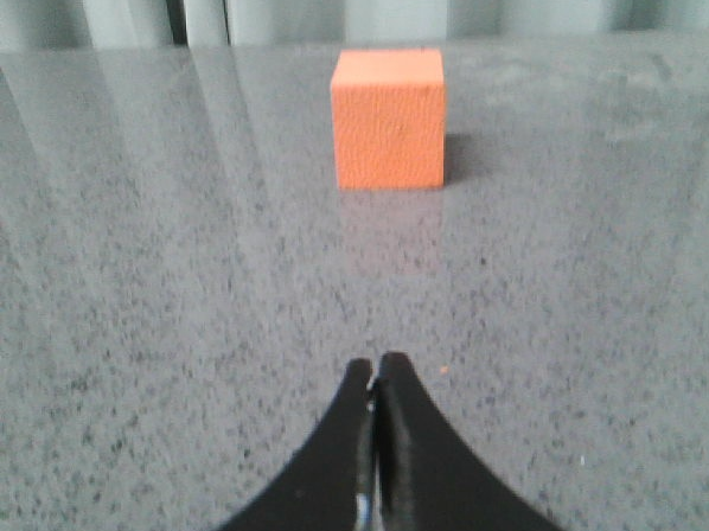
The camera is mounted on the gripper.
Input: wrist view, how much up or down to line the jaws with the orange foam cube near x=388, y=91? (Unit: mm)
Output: up 37
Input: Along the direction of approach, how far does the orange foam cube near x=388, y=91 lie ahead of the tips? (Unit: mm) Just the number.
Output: 209
